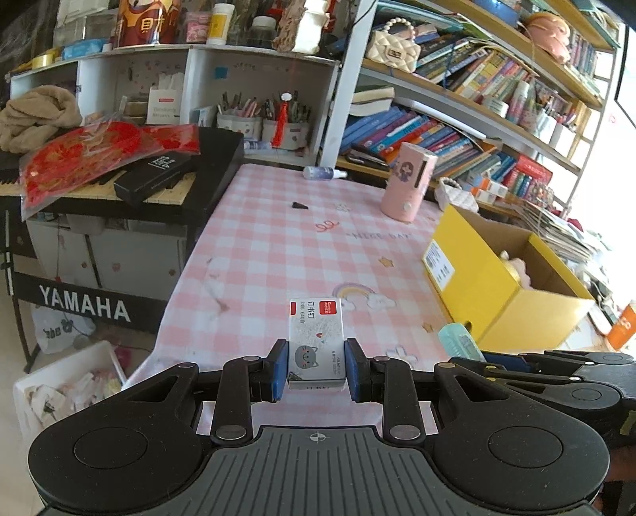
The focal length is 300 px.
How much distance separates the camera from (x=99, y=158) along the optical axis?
47.1cm

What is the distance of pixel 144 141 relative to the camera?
0.53 m

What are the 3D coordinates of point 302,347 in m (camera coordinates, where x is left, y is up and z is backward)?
(0.008, -0.036, -0.142)

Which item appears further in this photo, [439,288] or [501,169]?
[501,169]

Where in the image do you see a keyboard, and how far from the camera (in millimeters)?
(99, 189), 434 millimeters

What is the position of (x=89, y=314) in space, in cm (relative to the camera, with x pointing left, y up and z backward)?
(72.0, -12.6, -71.8)

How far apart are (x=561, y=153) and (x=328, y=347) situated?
107.7 cm

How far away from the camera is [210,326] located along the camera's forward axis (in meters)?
0.30

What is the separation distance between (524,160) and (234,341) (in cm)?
109.0

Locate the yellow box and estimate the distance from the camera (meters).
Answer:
(497, 286), 0.316 meters

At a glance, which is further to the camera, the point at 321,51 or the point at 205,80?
the point at 205,80

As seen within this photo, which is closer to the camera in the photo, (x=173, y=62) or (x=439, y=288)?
(x=439, y=288)

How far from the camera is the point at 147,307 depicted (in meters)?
0.75

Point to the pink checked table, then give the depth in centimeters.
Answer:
(278, 246), 43.9 centimeters

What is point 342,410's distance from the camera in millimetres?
301

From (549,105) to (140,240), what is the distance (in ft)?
4.62

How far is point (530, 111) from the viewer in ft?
2.12

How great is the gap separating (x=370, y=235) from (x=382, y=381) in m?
0.46

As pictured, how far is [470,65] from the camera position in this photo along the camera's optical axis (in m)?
0.62

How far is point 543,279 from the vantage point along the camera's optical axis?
45.0 centimetres

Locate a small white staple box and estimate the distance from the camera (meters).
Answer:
[316, 337], 0.145 meters
